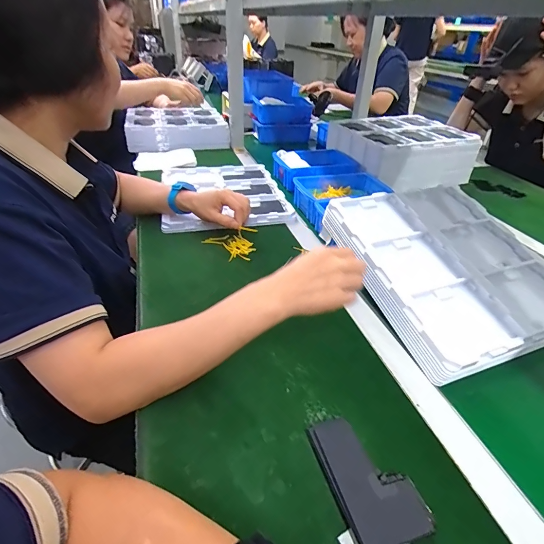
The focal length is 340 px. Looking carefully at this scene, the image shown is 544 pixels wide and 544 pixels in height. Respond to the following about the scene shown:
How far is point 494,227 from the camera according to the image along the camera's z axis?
581 mm

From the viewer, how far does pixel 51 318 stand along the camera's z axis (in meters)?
0.333

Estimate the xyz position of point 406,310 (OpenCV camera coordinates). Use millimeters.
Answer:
(172, 49, 440)

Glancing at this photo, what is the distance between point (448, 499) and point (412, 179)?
0.759m

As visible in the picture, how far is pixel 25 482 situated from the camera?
0.235 metres

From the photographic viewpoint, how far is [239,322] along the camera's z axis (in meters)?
0.373

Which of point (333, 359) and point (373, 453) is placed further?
point (333, 359)

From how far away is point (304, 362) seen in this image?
0.432m

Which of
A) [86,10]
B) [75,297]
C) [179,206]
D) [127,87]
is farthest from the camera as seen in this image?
[127,87]

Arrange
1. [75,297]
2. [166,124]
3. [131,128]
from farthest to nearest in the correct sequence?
[166,124] > [131,128] > [75,297]

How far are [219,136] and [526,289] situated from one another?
938 mm

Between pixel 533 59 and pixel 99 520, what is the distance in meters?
1.296

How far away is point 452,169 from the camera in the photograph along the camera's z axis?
0.908m

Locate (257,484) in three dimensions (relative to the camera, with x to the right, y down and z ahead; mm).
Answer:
(-13, 199, 322)

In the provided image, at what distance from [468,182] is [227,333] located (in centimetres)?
89.8

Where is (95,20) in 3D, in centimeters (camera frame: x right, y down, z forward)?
(-22.8, -32.5, 44.3)

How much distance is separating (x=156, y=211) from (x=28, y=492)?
0.545 meters

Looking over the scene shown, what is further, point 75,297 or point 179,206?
point 179,206

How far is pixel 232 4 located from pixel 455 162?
2.443 ft

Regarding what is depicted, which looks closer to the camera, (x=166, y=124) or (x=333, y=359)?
(x=333, y=359)

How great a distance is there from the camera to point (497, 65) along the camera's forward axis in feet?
2.972

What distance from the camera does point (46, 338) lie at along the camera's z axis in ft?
1.083

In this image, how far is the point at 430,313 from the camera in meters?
0.442
